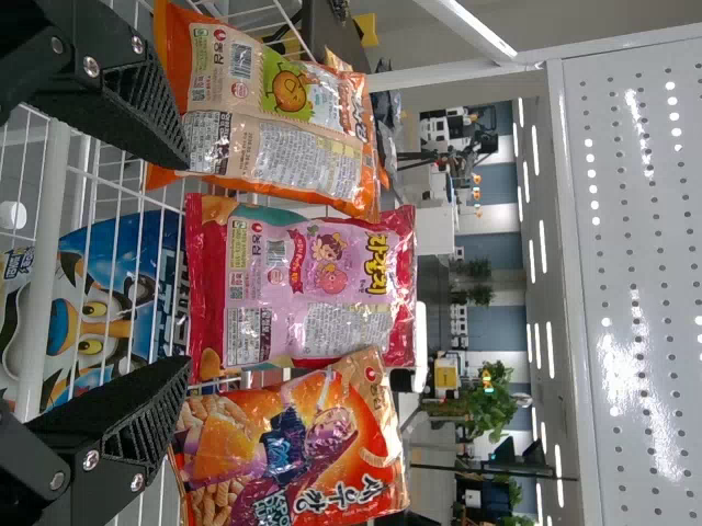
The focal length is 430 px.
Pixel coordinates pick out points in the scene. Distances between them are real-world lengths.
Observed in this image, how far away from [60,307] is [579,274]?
0.514 m

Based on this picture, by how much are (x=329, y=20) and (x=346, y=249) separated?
1252 mm

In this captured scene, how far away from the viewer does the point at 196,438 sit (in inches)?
14.45

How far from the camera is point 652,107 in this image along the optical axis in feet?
1.351

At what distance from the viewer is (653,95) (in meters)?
0.413

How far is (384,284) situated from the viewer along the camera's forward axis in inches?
17.70

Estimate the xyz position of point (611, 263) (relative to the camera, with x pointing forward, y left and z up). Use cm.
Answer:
(40.0, -23.8, -0.3)

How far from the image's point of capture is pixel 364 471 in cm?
41.6

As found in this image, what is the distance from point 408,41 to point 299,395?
6.391ft

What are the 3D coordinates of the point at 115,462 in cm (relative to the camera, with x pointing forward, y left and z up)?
(9.6, 5.4, -4.6)

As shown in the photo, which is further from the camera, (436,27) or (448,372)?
(448,372)

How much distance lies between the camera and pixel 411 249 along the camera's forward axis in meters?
0.473

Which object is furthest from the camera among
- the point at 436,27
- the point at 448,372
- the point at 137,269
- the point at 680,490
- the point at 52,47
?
the point at 448,372

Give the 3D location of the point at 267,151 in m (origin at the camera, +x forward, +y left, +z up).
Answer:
(0.383, 0.079, 0.097)

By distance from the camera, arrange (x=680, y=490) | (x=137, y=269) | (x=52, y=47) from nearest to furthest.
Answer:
(x=52, y=47) → (x=680, y=490) → (x=137, y=269)

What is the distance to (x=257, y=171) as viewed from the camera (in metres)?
0.386

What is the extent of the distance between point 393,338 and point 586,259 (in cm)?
20.7

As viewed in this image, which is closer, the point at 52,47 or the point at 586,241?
the point at 52,47

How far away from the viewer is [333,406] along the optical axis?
1.346ft

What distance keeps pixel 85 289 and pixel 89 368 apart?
81 millimetres

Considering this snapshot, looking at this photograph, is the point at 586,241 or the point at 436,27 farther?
the point at 436,27

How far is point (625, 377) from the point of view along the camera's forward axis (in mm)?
383

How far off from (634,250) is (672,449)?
175mm
